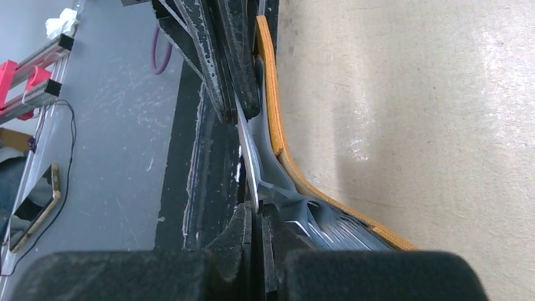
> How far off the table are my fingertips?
122 mm
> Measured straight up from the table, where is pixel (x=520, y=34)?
0 mm
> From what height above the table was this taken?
241 mm
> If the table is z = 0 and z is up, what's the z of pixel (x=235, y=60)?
154 mm
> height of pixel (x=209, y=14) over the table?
168 mm
